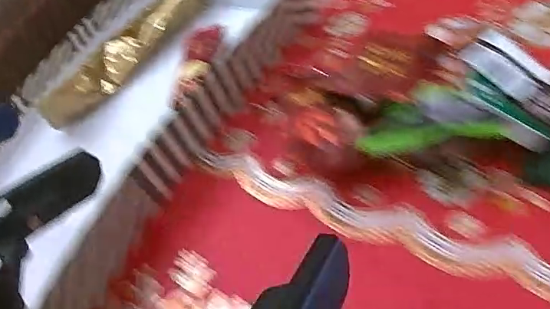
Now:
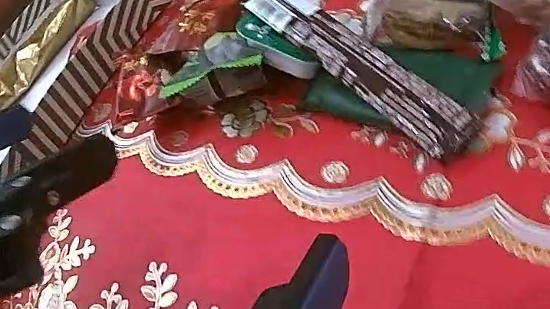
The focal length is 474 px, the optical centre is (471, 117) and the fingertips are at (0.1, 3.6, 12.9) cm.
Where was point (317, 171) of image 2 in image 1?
out of view
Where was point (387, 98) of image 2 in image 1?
out of view
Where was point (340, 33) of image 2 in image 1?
out of view
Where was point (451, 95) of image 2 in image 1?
out of view
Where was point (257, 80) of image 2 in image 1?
[483, 146]
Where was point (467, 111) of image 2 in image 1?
out of view
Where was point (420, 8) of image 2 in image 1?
out of view
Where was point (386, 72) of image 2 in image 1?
out of view
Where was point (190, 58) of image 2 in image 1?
[393, 107]
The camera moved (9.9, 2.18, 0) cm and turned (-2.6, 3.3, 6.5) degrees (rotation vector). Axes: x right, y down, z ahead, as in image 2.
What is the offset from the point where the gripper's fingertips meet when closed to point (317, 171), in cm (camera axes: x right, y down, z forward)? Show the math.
Same point in image 1: out of view, so can't triangulate
Depth ≈ 20.0 cm
Right of the camera ≈ -6.8 cm
Down from the camera ≈ 2.4 cm
From the fingertips = (right, down, depth) - fingertips = (-6.8, 2.4, 20.0) - (0.1, 3.6, 12.9) = (-6.9, -1.2, 7.1) cm
Between the fingers? no
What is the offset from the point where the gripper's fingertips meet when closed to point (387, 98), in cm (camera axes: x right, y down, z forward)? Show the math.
Same point in image 1: out of view, so can't triangulate
Depth ≈ 19.4 cm
Right of the camera = (x - centre x) * depth / focal length = (387 - 471) * 19.4 / 474 = -3.4 cm
Down from the camera = (y - centre y) * depth / focal length = (98 - 117) * 19.4 / 474 = -0.8 cm
From the fingertips = (right, down, depth) - fingertips = (-3.4, -0.8, 19.4) - (0.1, 3.6, 12.9) = (-3.5, -4.4, 6.5) cm
Between the fingers? no
